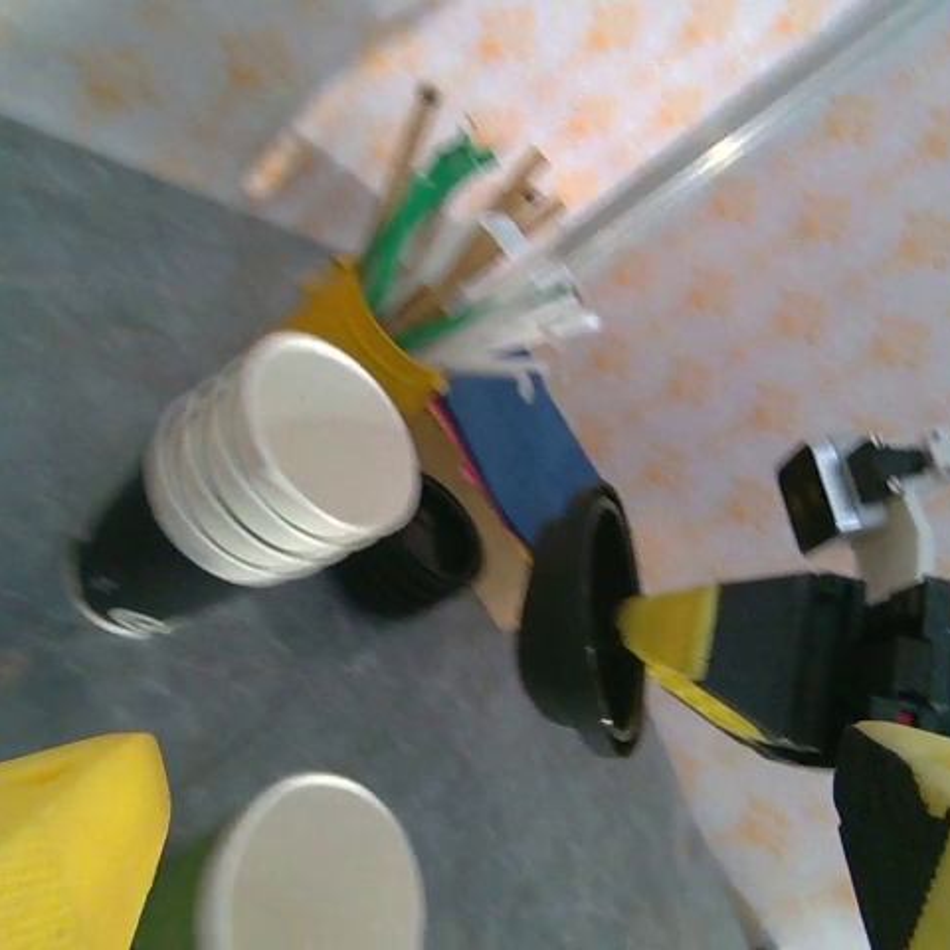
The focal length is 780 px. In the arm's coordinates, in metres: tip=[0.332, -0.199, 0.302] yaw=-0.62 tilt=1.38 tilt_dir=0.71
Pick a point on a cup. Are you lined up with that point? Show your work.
Cup: at (309, 867)
Going straight down, the gripper lands: left of the picture
Offset right in the picture ≈ 0.109 m
Offset up in the picture ≈ 0.059 m
Picture right, in the arm's axes = (cos(yaw), sin(yaw)) = (cos(-0.62), sin(-0.62)) = (0.814, -0.581)
Picture up, in the arm's axes = (-sin(yaw), cos(yaw)) = (0.581, 0.814)
Move = offset right × picture right + offset up × picture up = 0.109 × (0.814, -0.581) + 0.059 × (0.581, 0.814) = (0.123, -0.015) m
Goal = tip + move = (0.332, -0.199) + (0.123, -0.015) = (0.455, -0.214) m
Length of the move = √(0.123² + (-0.015)²) = 0.124 m
Lined up (within 0.02 m)? 0.124 ≥ 0.02, so no
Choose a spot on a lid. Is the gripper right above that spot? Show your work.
Lid: at (578, 618)
Going straight down, the gripper lands: left of the picture
Offset right in the picture ≈ 0.083 m
Offset up in the picture ≈ 0.088 m
Picture right, in the arm's axes = (cos(yaw), sin(yaw)) = (cos(-0.62), sin(-0.62)) = (0.814, -0.581)
Picture up, in the arm's axes = (-sin(yaw), cos(yaw)) = (0.581, 0.814)
Move = offset right × picture right + offset up × picture up = 0.083 × (0.814, -0.581) + 0.088 × (0.581, 0.814) = (0.119, 0.023) m
Goal = tip + move = (0.332, -0.199) + (0.119, 0.023) = (0.451, -0.176) m
Length of the move = √(0.119² + 0.023²) = 0.121 m
Lined up (within 0.02 m)? 0.121 ≥ 0.02, so no
